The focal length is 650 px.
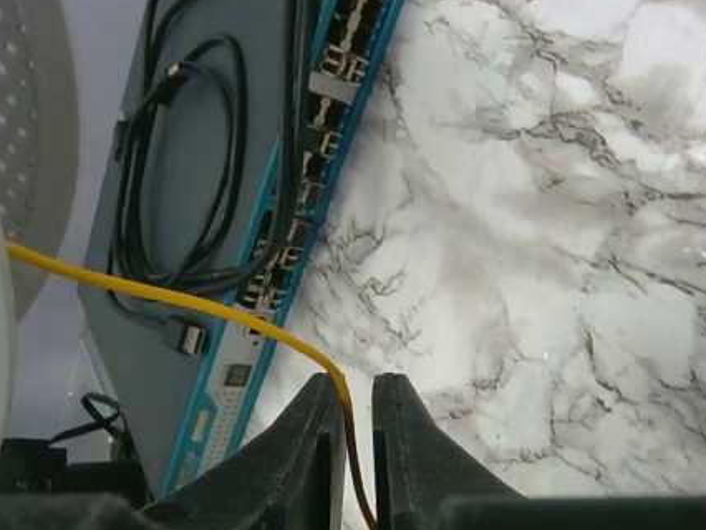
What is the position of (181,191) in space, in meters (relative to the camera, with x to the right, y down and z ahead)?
(-0.113, -0.048, 0.439)

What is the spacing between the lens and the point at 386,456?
91 mm

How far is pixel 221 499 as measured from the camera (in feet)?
0.252

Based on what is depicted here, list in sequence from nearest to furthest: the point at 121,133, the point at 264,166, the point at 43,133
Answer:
the point at 43,133
the point at 264,166
the point at 121,133

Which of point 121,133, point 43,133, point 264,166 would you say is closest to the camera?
point 43,133

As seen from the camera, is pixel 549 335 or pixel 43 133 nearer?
pixel 43 133

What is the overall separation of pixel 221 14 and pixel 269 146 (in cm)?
12.4

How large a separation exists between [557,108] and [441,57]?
0.079 meters

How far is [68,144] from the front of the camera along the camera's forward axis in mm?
150

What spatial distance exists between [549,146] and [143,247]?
1.047ft

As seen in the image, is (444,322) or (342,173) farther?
(342,173)

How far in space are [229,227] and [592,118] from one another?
210 mm

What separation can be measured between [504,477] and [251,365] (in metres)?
0.197

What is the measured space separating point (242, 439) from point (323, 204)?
0.165 meters

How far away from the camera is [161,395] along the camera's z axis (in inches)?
16.84

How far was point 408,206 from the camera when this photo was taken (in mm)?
316

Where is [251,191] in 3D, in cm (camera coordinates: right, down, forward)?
(-5.5, -3.9, 35.8)

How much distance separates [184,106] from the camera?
17.86 inches

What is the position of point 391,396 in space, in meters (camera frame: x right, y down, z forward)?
(0.007, 0.025, 0.120)

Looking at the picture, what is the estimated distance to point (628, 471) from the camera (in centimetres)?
20.6

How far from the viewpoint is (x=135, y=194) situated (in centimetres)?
48.1

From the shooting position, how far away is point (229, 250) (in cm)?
37.2

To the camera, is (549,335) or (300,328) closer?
(549,335)
